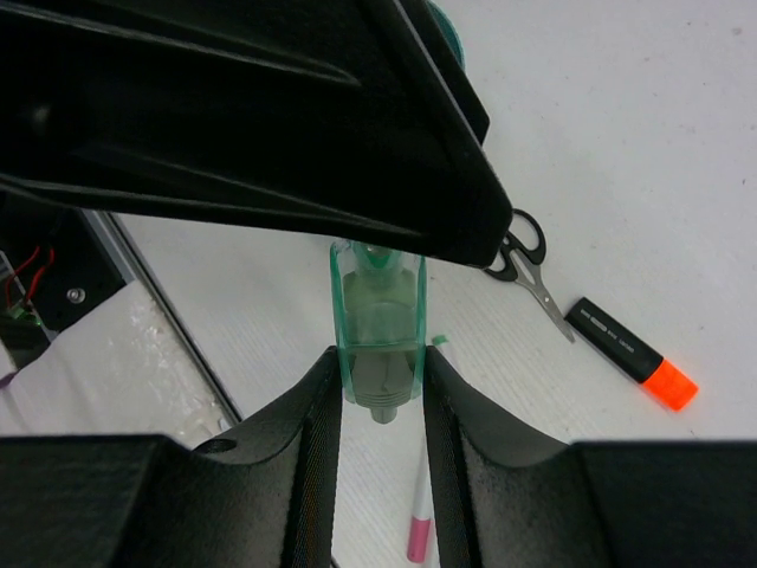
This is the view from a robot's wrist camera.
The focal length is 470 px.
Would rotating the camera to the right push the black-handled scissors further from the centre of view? no
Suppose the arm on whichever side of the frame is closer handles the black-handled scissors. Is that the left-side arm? no
